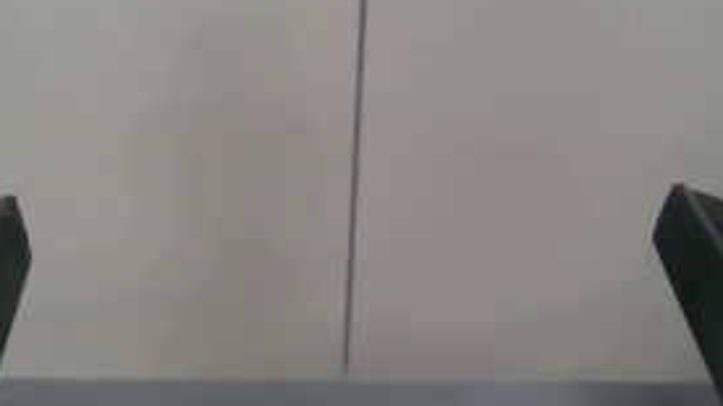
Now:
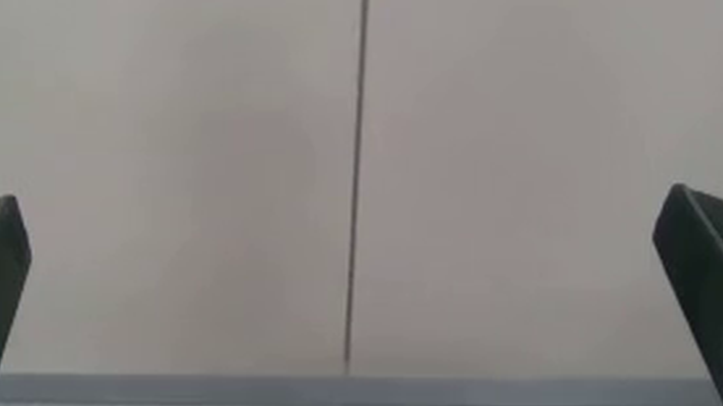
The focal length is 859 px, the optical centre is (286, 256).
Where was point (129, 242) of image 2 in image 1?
[127, 245]
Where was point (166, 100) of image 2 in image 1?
[164, 104]
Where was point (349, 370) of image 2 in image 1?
[348, 374]
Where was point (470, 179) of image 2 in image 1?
[469, 182]
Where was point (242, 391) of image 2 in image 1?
[241, 394]
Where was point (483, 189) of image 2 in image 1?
[482, 193]
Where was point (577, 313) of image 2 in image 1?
[577, 316]
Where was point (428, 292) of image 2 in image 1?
[427, 295]
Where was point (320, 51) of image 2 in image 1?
[319, 54]
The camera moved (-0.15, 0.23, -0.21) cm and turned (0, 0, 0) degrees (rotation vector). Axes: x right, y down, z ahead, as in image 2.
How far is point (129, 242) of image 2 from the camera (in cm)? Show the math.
Same point in image 1: (127, 245)
Lens distortion: small
With the camera's turn undone = (127, 245) rotated by (0, 0, 0) degrees = (127, 245)
Disparity in y = 245 − 242 = 3 px, too small to triangulate
Depth by eye ≈ 72.3 cm
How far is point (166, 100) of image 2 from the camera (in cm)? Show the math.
Same point in image 1: (164, 104)
Lens distortion: small
With the camera's turn undone = (164, 104) rotated by (0, 0, 0) degrees = (164, 104)
Disparity in y = 104 − 100 = 4 px, too small to triangulate
Depth by eye ≈ 62.8 cm
